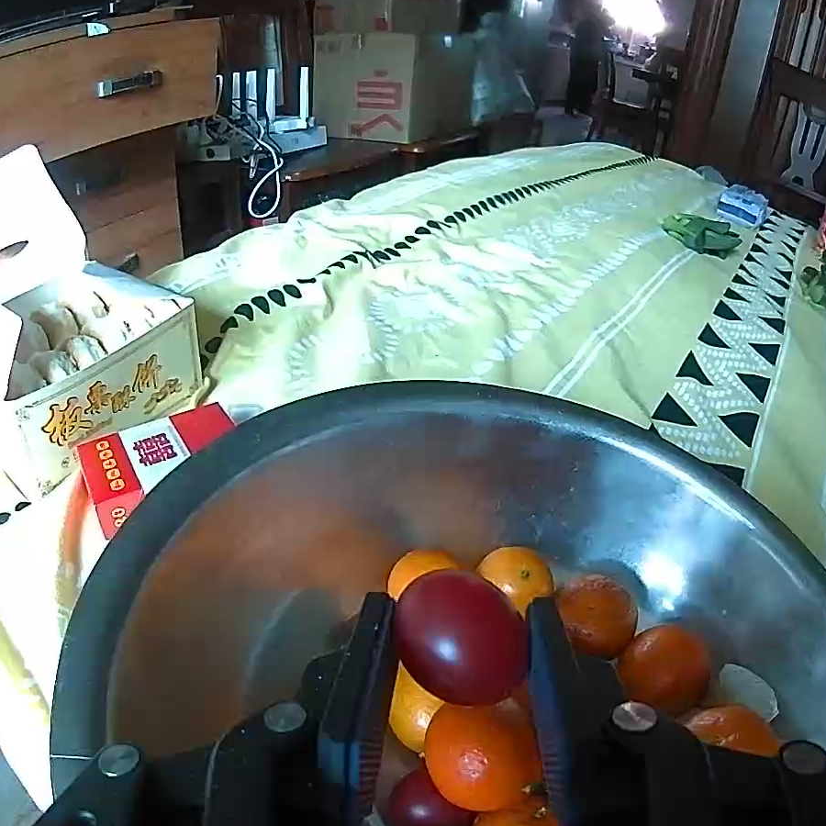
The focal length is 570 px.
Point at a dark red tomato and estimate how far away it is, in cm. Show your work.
Location: (461, 636)
Edges: (397, 641), (527, 634)
Size in the image = sqrt((527 - 397)^2 + (641 - 634)^2) = 130 px
Physical size ≈ 2.5 cm
Distance from the camera = focal length * physical size / size in the image = 570 * 2.5 / 130 = 11.0 cm
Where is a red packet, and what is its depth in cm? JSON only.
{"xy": [149, 464], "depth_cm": 23.6}
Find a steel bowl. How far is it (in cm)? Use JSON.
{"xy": [653, 501], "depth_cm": 25.5}
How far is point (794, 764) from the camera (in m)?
0.06
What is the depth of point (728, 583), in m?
0.24
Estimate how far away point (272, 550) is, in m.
0.19
